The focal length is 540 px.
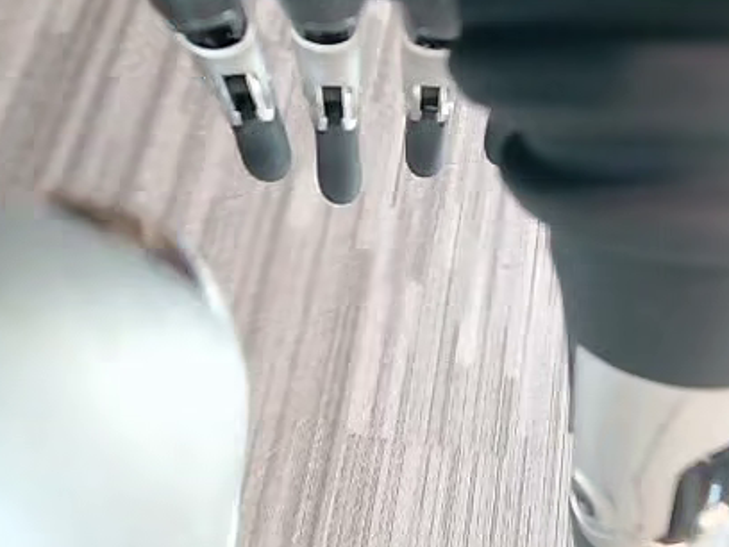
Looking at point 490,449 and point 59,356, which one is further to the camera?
point 490,449

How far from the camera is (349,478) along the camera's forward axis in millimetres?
688

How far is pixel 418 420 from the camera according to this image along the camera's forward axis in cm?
75.4

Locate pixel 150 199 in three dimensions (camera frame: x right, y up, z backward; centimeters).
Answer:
(-22.5, 7.8, -60.2)

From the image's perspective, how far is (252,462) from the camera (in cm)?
62.7

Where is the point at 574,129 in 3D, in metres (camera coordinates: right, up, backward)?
(0.021, 0.015, -0.053)

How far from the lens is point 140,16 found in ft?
2.038

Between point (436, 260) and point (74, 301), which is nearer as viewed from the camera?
point (74, 301)

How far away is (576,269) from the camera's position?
0.065 m

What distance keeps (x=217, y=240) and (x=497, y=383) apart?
47.5cm

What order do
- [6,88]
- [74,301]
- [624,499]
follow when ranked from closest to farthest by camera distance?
[624,499] → [74,301] → [6,88]

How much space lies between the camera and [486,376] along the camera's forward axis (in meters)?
0.827

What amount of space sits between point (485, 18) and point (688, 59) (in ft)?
0.066

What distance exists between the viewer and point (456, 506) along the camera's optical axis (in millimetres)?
769

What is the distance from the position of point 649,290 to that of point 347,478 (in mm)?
679

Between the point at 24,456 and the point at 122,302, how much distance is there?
0.044 meters

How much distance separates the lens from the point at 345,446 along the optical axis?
69.1cm

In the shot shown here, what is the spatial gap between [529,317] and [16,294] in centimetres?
84.0

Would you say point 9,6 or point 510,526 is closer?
point 9,6

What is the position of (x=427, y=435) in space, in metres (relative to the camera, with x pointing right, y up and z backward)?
(0.089, -0.230, -0.758)

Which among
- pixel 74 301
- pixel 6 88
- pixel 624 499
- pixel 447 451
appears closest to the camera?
pixel 624 499

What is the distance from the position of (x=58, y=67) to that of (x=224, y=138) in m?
0.165

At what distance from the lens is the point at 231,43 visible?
0.435 feet
